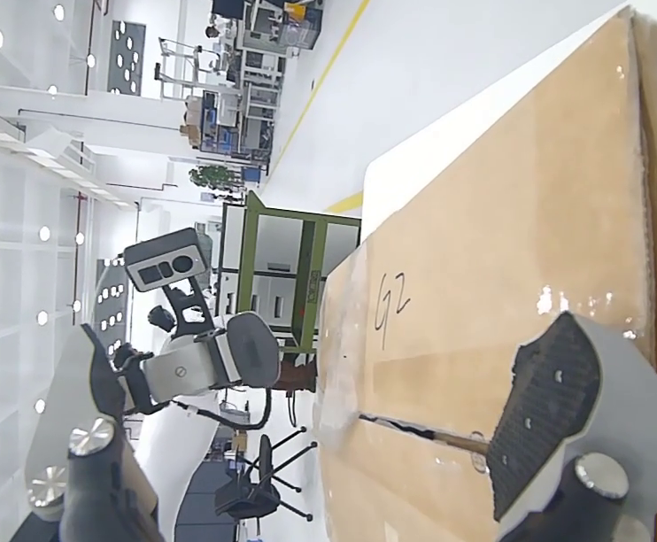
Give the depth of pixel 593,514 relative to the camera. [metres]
Its depth is about 0.063 m.
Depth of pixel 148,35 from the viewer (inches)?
Roughly 241.5 in from the viewpoint.
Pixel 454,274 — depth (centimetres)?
It's 17.3 cm away.
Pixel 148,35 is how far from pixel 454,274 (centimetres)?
Approximately 734.5 cm.
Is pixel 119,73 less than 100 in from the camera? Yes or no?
No.
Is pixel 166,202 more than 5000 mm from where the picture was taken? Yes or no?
Yes.
